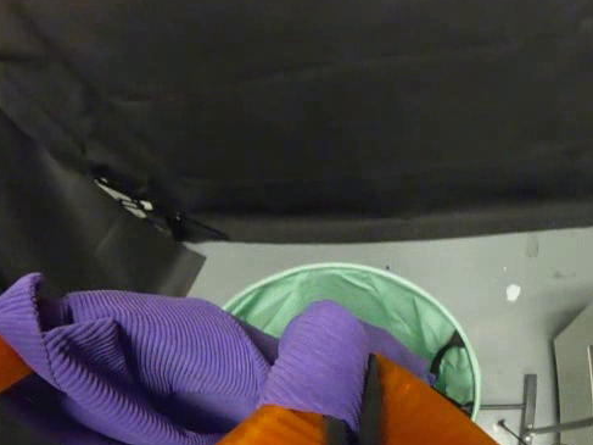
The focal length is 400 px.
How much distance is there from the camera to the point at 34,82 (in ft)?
2.338

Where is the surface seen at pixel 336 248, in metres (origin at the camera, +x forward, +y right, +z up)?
(1.255, 0.129, -0.095)

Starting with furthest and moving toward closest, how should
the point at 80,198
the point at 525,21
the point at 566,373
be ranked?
the point at 80,198, the point at 566,373, the point at 525,21

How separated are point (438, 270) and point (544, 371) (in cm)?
49.4

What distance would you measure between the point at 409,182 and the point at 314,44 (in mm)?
483

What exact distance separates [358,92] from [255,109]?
0.219 meters

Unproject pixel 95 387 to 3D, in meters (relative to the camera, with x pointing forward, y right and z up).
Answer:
(0.133, -0.085, -0.078)

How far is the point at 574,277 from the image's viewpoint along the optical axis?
39.12 inches

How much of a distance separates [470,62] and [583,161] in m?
0.511

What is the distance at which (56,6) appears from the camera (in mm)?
539

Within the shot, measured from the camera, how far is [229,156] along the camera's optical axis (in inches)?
35.95

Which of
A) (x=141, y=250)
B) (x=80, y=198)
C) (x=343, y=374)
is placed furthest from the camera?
(x=141, y=250)

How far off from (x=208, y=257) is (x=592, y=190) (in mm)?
1271

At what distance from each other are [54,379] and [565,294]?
1.265 m

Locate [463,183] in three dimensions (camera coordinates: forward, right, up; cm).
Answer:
(95.1, 43.7, 11.3)

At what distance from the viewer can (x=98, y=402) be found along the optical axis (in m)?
0.132

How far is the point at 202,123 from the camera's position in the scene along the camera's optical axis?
82.5cm

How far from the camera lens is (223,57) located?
0.669 m

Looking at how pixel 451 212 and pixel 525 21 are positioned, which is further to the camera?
pixel 451 212

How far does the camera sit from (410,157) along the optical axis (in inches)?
34.56

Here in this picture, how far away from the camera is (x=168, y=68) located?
27.31 inches

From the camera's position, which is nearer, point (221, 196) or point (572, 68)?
point (572, 68)

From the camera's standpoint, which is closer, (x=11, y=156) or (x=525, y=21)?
(x=525, y=21)
